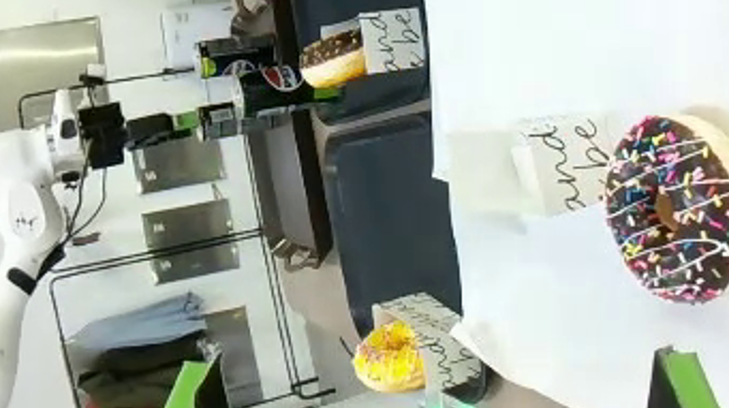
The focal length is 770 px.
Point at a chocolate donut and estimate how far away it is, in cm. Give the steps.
Position in the image: (683, 195)
Endpoints: (646, 118), (721, 293)
Size in the image = √((721 - 646)² + (293 - 118)²) = 190 px
Actual size ≈ 9.1 cm
Depth = focal length · actual size / size in the image = 770 · 9.1 / 190 = 36.9 cm
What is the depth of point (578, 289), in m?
0.465
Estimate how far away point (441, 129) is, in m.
0.566
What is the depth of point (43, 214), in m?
0.941
